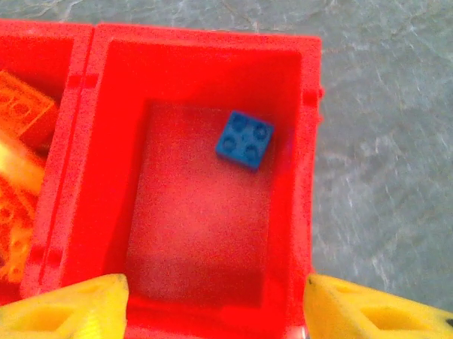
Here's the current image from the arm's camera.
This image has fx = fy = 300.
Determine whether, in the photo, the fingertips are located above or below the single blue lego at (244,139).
below
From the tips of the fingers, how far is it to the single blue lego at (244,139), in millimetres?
around 125 mm
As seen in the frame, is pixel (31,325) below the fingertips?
yes
